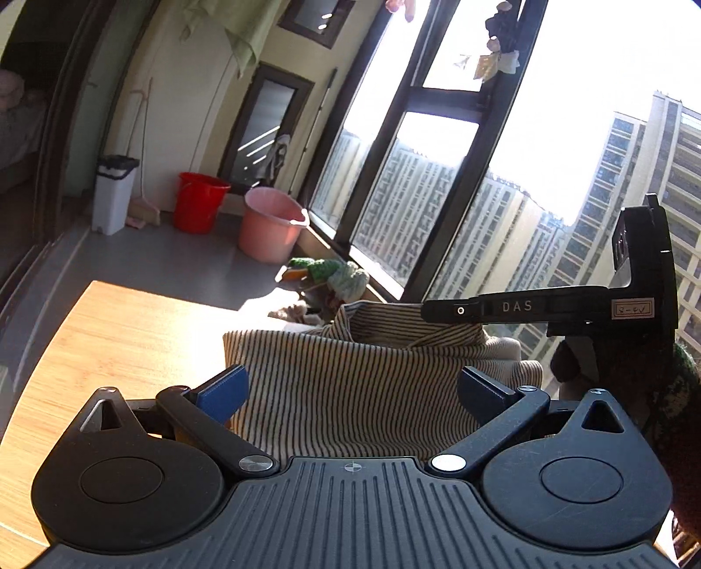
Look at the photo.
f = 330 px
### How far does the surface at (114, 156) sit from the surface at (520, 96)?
1.978 meters

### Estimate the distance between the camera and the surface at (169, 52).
1.365 meters

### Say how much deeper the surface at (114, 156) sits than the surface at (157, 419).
1.213 meters

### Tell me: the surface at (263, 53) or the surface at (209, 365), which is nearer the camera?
the surface at (209, 365)

